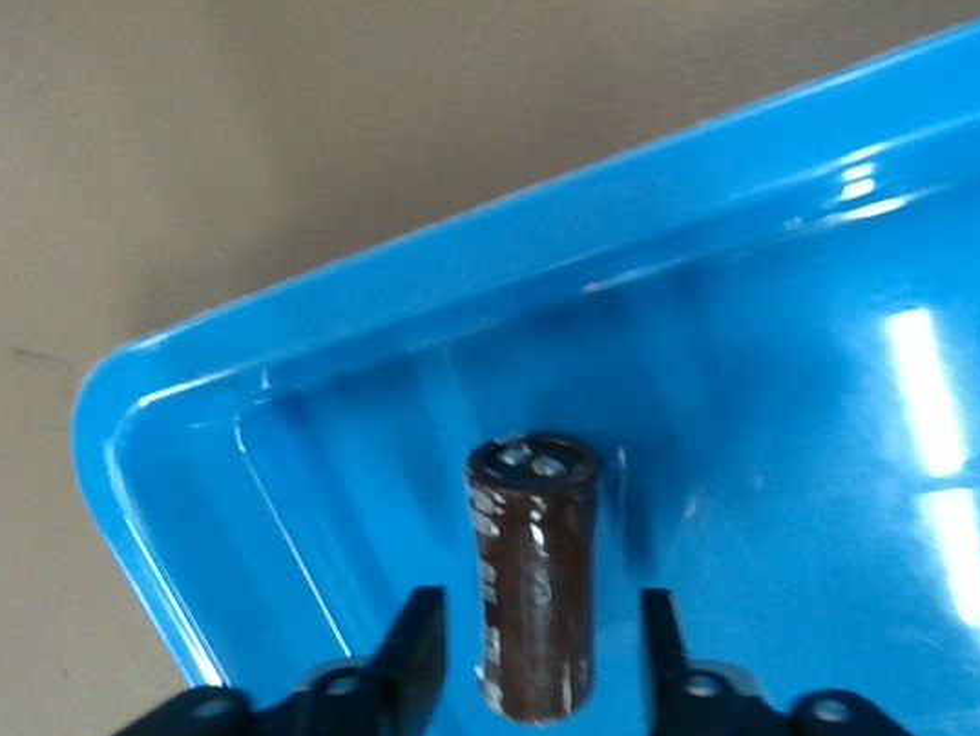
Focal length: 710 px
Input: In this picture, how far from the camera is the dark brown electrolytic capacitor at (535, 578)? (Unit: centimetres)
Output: Approximately 15.0 centimetres.
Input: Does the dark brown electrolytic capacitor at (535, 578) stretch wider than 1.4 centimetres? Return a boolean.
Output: True
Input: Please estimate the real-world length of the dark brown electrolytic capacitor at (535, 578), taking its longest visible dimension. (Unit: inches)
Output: Approximately 2.7 inches.
